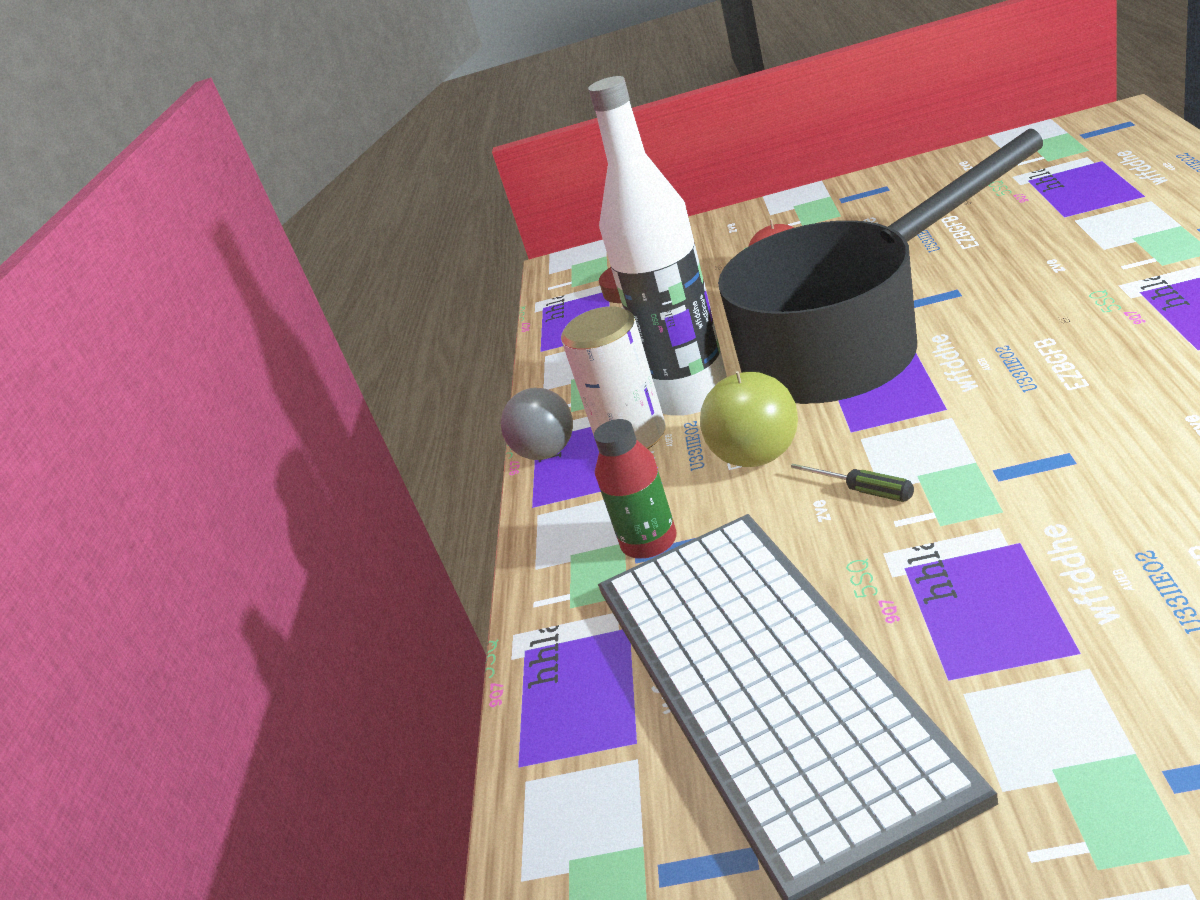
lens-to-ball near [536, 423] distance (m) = 0.944
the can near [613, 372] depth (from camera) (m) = 0.901
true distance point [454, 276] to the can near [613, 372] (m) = 2.386
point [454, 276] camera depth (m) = 3.199
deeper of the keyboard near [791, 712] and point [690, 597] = point [690, 597]
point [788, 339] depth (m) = 0.907
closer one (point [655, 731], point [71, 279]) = point [655, 731]
